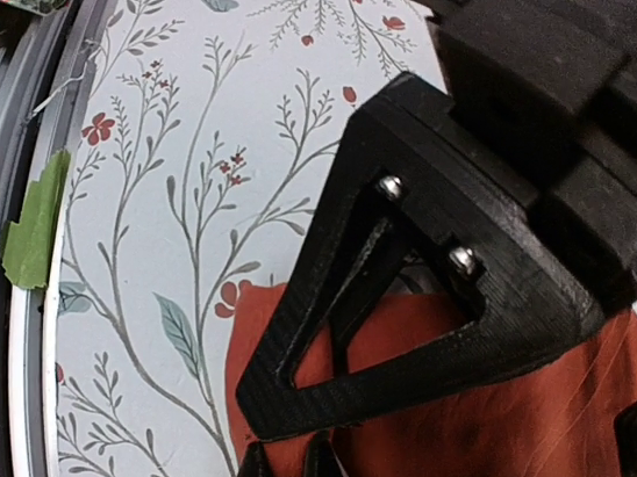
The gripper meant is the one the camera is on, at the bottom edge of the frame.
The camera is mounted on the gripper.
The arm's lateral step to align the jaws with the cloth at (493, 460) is 71 millimeters to the right.
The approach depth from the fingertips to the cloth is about 8 millimeters.
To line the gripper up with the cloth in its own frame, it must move 25 millimeters down.
